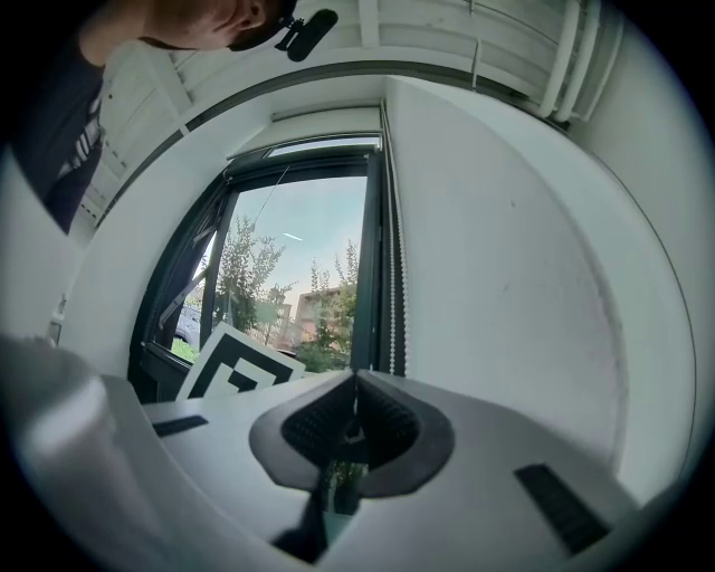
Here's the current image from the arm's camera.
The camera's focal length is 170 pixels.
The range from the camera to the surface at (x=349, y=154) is 0.516 metres.
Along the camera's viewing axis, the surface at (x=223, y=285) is 0.556 metres out.
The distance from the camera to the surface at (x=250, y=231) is 0.592 metres.
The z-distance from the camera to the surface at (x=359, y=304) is 0.298 metres.
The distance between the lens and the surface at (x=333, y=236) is 0.561 metres.
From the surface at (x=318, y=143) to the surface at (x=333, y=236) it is 0.420 metres.
